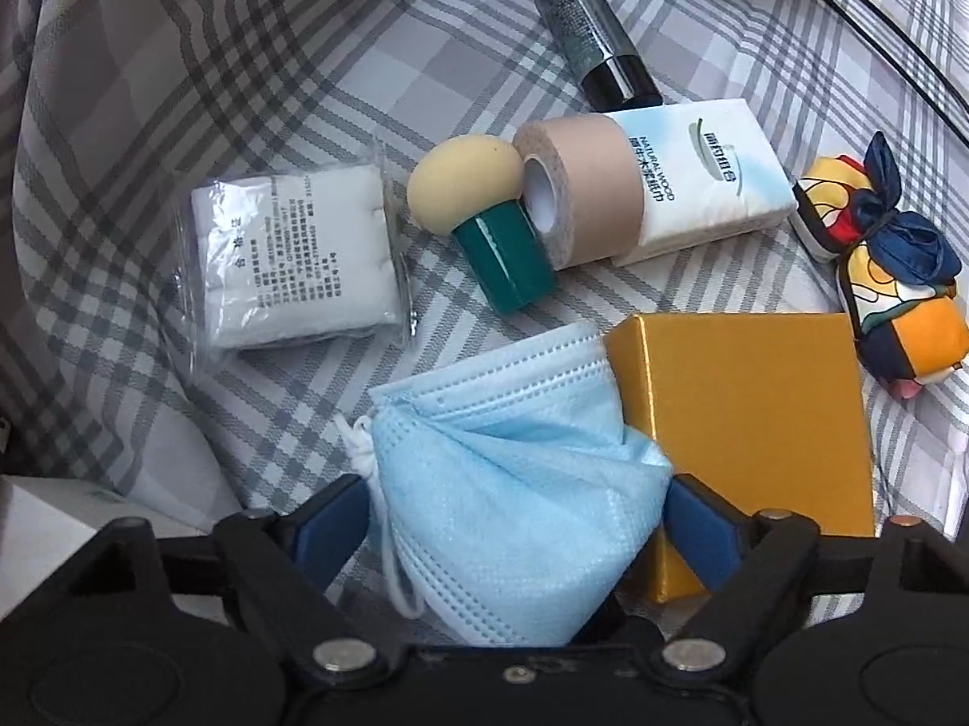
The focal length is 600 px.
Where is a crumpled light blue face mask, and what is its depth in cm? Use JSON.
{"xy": [515, 483], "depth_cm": 13.6}
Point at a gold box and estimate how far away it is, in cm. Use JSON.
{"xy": [747, 418], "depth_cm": 16.6}
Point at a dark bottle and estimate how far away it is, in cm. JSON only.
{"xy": [587, 36], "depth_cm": 20.4}
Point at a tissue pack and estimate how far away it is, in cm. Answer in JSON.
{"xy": [699, 180], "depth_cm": 19.1}
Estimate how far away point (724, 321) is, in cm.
17.2
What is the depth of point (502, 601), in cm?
12.6
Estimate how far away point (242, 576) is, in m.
0.075
